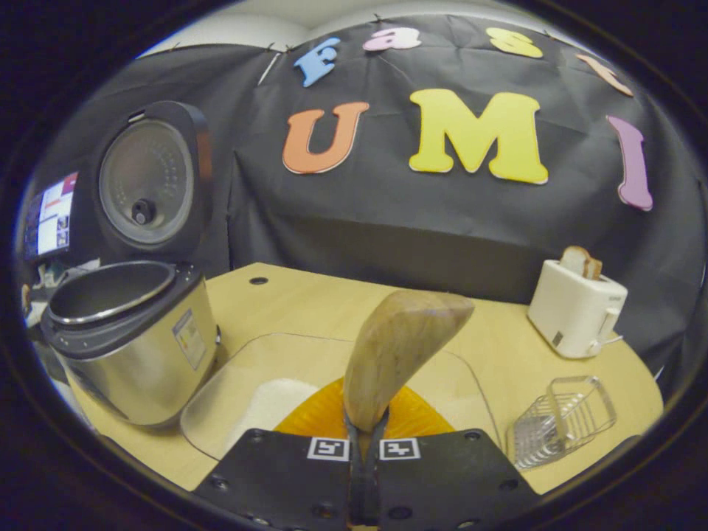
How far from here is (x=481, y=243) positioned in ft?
1.776

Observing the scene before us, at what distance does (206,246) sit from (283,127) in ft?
2.116

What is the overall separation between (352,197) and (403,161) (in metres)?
0.192

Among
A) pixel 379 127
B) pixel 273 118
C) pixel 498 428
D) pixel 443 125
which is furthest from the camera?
pixel 273 118

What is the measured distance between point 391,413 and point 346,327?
13.17 inches

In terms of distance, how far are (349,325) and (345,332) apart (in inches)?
1.11

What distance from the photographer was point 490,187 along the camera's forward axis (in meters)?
0.501

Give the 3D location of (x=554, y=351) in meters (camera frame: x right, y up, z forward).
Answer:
(0.378, -0.172, 0.310)

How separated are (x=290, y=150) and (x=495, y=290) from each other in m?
0.854

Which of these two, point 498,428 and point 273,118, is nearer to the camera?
point 498,428

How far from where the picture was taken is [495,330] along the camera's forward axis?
40.3 centimetres

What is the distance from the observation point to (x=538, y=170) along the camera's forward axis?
1.374ft

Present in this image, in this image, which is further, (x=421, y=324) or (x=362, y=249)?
(x=362, y=249)

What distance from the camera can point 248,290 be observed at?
0.581 m

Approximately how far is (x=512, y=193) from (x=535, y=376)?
1.512 feet

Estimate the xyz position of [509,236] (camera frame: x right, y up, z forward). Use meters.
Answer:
(0.376, 0.090, 0.499)

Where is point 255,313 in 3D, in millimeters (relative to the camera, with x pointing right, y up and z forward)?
(-199, -106, 450)

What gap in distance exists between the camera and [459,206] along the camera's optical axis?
1.809ft

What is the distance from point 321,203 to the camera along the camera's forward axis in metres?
0.753

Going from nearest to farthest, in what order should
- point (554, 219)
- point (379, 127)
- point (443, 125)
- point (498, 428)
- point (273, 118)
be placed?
1. point (498, 428)
2. point (554, 219)
3. point (443, 125)
4. point (379, 127)
5. point (273, 118)

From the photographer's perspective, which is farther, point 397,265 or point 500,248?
point 397,265

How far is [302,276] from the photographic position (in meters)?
0.722

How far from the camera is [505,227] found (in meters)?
0.500
